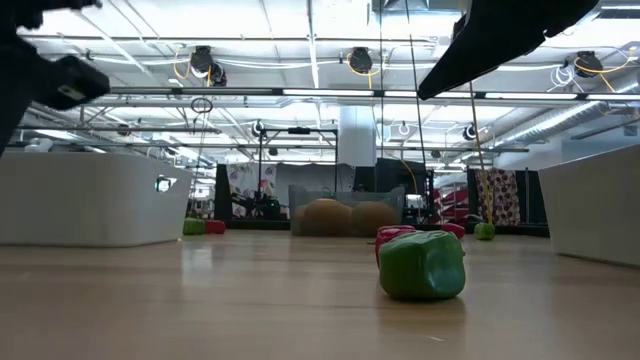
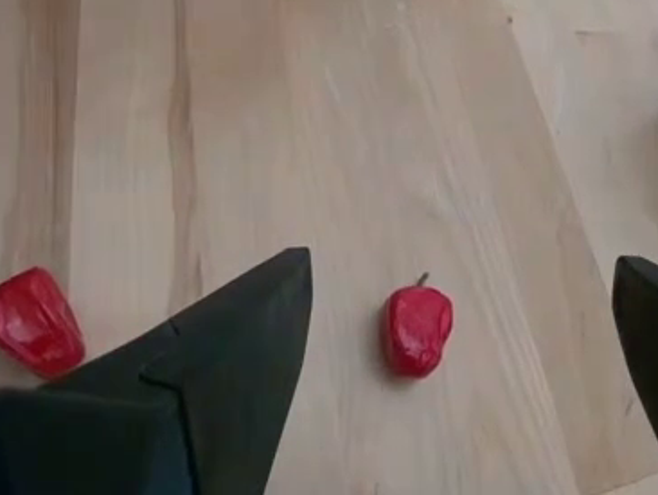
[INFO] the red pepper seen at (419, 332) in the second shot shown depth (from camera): 229 mm
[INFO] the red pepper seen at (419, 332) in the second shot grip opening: 29 mm
